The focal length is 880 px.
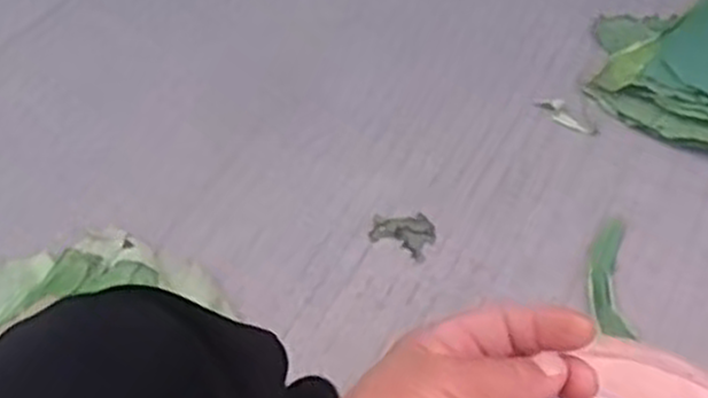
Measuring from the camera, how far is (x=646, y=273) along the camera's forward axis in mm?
978

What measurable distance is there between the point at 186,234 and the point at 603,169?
51.2cm

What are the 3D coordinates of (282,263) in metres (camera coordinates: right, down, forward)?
(-0.081, 0.074, 1.017)

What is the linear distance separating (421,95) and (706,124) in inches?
14.50

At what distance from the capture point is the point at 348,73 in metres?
1.233

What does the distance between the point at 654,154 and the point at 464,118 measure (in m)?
0.246

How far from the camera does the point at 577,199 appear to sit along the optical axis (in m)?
1.047

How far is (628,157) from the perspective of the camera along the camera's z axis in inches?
42.68

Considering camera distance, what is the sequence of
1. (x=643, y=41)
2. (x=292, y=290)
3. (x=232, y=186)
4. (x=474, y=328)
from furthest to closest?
(x=643, y=41) > (x=232, y=186) > (x=292, y=290) > (x=474, y=328)

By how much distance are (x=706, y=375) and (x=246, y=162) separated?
61.6cm

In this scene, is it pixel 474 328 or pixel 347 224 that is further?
pixel 347 224

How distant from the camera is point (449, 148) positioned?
1.118 metres

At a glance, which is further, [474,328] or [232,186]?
[232,186]

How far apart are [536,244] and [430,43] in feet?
1.307

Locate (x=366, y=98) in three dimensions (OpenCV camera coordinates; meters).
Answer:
(0.017, -0.137, 1.191)

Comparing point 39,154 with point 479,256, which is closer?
point 479,256

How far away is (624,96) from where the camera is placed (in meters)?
1.146

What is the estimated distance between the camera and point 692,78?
3.731 feet

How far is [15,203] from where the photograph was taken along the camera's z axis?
1257mm

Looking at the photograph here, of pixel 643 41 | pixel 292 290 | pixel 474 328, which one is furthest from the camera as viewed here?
pixel 643 41

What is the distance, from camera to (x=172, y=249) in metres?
1.034

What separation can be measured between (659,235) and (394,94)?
1.301 ft

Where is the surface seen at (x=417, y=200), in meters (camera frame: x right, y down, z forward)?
(0.076, 0.001, 1.061)
